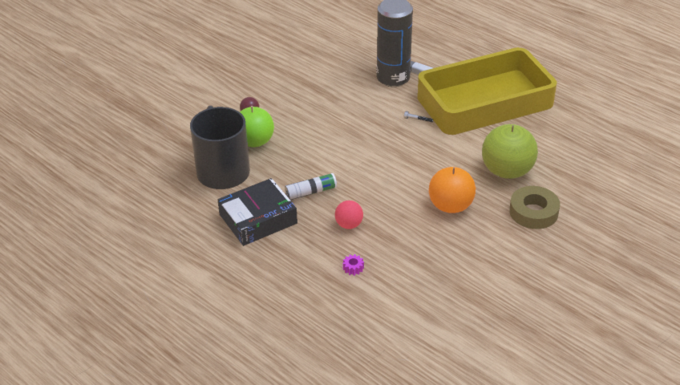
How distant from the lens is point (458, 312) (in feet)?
4.232

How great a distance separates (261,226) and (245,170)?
0.124 m

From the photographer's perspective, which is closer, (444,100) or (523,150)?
(523,150)

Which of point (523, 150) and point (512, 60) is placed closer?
point (523, 150)

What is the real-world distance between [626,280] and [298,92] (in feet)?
1.932

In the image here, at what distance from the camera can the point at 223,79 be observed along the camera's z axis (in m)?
1.658

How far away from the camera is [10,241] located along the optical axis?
54.78 inches

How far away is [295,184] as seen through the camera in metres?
1.439

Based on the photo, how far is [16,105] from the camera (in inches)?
63.54

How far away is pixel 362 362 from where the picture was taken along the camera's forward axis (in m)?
1.234

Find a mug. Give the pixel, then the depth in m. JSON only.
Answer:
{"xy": [220, 155], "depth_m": 1.422}

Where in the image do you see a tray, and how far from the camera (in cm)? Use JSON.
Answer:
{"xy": [486, 91], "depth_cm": 162.2}

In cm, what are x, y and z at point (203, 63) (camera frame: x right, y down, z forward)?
(-22.1, -20.8, 169.1)

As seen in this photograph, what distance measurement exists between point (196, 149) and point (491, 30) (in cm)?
59.2

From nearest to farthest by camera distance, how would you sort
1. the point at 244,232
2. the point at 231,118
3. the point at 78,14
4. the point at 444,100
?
the point at 244,232
the point at 231,118
the point at 444,100
the point at 78,14

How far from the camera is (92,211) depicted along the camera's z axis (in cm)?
143.4

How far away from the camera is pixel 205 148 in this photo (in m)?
1.418

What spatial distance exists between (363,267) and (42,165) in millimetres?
505

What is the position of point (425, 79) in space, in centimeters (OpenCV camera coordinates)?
(12.9, -17.0, 158.2)
